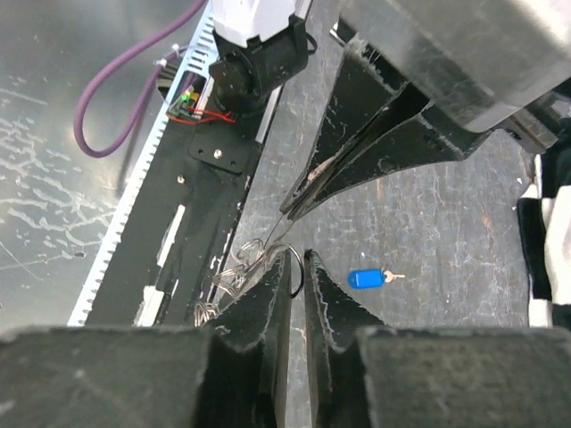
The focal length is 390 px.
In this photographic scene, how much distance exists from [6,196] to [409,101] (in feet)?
1.43

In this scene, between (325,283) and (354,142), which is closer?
(325,283)

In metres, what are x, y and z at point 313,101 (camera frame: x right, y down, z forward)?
(0.039, -0.152, 0.519)

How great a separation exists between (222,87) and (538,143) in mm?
343

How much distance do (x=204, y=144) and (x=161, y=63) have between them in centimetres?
11.6

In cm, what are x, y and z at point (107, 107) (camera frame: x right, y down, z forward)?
(-20.6, -12.4, 45.4)

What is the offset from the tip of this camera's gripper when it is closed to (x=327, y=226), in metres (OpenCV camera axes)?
(0.049, -0.002, 0.334)

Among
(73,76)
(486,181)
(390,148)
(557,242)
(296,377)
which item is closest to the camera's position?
(296,377)

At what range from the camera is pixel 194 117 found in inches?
18.47

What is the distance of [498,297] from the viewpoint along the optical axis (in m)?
0.51

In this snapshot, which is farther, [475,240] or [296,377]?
[475,240]

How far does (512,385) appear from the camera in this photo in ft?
0.10

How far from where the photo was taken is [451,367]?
3.0 centimetres

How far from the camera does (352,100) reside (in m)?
0.13

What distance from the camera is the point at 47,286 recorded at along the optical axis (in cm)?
40.0

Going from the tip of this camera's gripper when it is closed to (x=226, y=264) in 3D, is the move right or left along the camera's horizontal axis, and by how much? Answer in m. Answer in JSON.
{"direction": "left", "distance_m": 0.072}

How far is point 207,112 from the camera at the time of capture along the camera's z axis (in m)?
0.47

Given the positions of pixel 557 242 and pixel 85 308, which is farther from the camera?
pixel 557 242

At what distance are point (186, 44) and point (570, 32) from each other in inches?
20.03

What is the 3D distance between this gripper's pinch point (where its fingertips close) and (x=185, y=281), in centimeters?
31.0

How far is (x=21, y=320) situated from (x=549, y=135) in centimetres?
45.7

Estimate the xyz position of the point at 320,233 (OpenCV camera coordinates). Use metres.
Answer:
(0.045, 0.024, 0.479)

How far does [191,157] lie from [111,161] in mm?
87

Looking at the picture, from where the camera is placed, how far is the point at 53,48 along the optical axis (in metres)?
0.46

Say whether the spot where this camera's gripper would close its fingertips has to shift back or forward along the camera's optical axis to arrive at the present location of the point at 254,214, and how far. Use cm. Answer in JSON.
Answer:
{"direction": "forward", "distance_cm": 31.7}

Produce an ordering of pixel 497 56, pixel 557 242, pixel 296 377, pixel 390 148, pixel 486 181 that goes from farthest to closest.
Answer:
pixel 486 181, pixel 557 242, pixel 390 148, pixel 296 377, pixel 497 56

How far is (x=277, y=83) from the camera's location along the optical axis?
1.271ft
